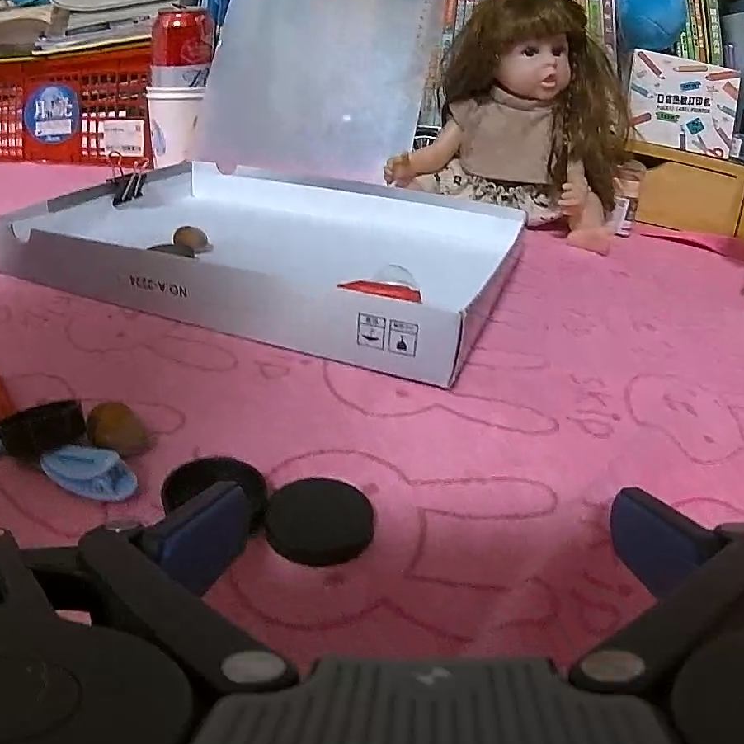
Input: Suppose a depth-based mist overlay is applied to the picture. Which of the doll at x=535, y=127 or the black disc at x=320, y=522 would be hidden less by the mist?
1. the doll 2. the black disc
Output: 2
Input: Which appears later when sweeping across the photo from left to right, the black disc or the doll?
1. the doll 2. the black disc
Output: 1
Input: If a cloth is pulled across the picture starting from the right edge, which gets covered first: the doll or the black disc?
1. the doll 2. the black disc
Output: 1
